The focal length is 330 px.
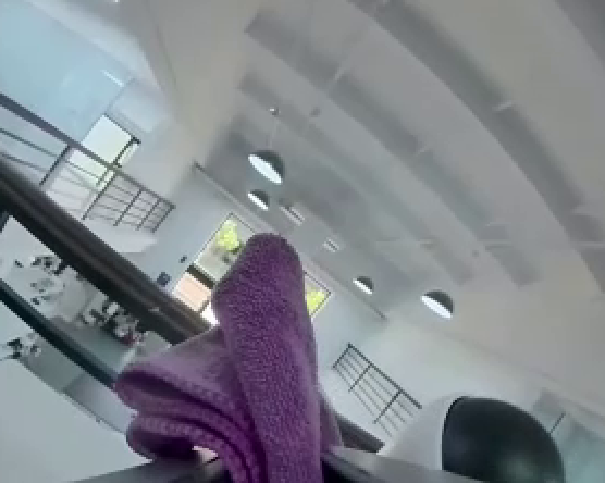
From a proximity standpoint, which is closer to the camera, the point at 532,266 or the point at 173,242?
the point at 532,266

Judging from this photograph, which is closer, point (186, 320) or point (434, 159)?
point (186, 320)

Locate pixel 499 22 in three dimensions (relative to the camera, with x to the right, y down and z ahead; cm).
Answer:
(168.5, -192.0, 242.4)

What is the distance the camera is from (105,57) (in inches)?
201.44

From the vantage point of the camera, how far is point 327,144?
19.816ft

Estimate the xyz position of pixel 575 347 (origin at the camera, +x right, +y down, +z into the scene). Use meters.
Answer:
(3.926, 1.365, 3.821)

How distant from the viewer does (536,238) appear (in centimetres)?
431.3

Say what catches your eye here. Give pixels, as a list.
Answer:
- cloth [264,457]

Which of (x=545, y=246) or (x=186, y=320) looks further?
(x=545, y=246)

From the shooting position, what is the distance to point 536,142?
318.8 centimetres

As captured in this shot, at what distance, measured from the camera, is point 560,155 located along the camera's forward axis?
304.4 cm

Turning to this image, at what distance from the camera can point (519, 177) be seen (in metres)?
3.726

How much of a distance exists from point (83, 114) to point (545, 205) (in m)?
7.206

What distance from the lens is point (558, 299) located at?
451.4 cm

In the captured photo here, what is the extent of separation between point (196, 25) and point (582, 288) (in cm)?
652.2

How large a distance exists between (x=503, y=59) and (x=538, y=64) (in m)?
0.337

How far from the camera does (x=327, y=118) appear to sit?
5.353 metres

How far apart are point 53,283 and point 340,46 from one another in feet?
19.198
